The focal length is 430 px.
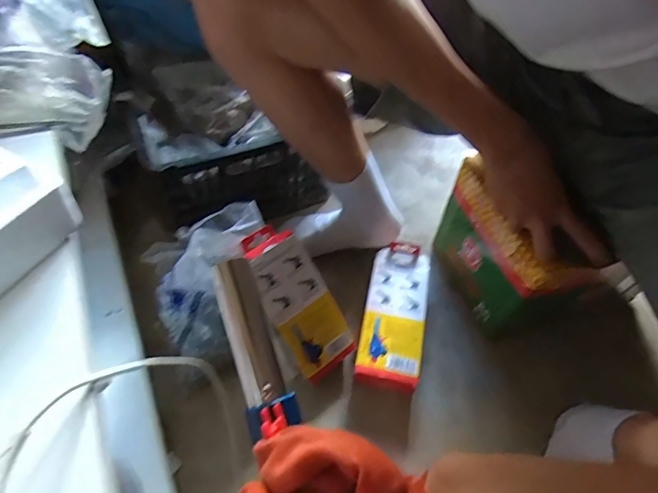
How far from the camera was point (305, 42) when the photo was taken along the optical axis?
0.436 m

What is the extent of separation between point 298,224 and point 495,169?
0.366 metres

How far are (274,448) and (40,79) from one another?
1.335 feet

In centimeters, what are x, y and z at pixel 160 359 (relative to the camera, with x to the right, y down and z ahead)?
(-12.7, 8.6, 32.6)

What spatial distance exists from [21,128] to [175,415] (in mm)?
390

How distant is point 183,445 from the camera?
0.570 m

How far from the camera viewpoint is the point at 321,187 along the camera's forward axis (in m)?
0.811

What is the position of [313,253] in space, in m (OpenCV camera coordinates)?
(-0.025, 0.011, 0.724)

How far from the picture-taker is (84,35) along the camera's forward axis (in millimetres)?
436

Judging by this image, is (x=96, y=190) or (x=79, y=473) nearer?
(x=79, y=473)

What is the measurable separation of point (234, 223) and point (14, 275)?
1.091 ft

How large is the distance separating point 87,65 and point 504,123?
16.33 inches

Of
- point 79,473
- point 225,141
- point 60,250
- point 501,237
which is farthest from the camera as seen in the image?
point 225,141

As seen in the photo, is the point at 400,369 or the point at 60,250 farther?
the point at 400,369

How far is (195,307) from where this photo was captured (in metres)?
0.550

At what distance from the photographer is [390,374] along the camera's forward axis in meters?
0.585

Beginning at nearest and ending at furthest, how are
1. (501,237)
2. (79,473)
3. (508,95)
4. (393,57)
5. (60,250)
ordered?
1. (79,473)
2. (60,250)
3. (393,57)
4. (508,95)
5. (501,237)

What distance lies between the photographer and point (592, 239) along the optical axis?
47.7cm

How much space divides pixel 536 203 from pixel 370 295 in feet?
0.884

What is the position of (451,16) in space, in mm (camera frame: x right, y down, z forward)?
(123, -232, 435)

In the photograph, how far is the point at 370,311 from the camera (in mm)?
637

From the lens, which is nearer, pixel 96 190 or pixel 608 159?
pixel 608 159

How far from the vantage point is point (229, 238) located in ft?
1.811
